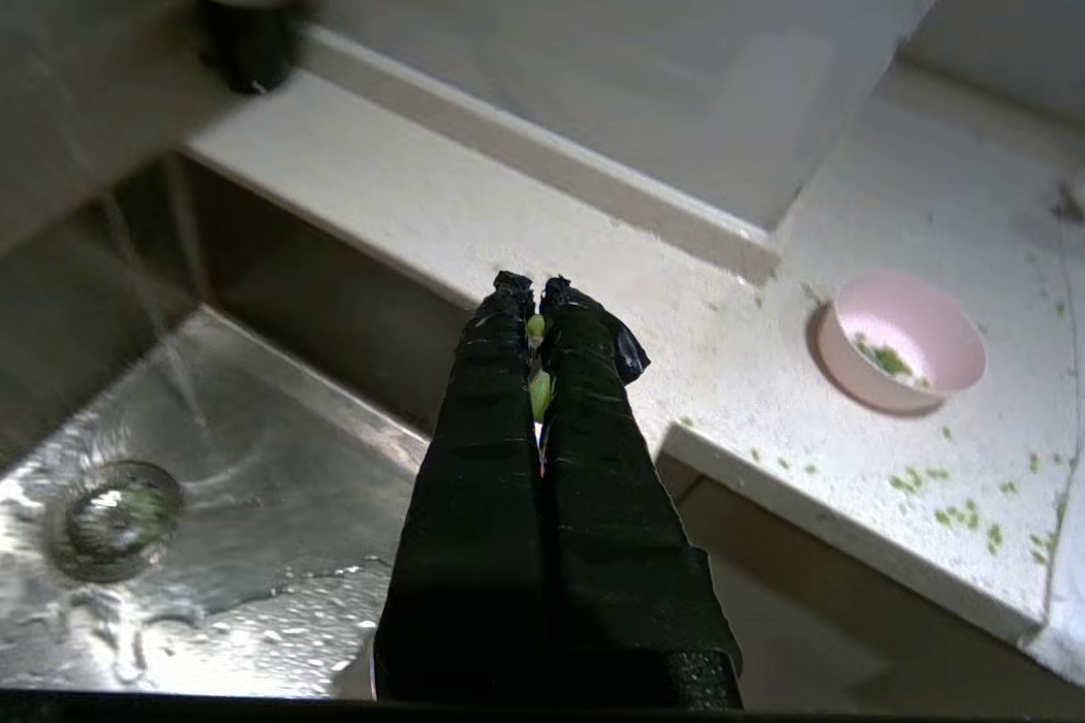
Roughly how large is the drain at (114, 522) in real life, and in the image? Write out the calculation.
Actual size: about 11.0 cm
Endpoints: (47, 522), (177, 522)
Size in the image = 177 - 47 = 130 px
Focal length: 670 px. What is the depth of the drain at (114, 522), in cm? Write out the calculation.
Distance = focal length * actual size / size in the image = 670 * 11.0 / 130 = 56.7 cm
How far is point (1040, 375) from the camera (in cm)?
56.2
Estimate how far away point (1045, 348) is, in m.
0.581
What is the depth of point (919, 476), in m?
0.489
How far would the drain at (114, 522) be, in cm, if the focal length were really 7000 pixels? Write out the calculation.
Distance = focal length * actual size / size in the image = 7000 * 11.0 / 130 = 592.3 cm
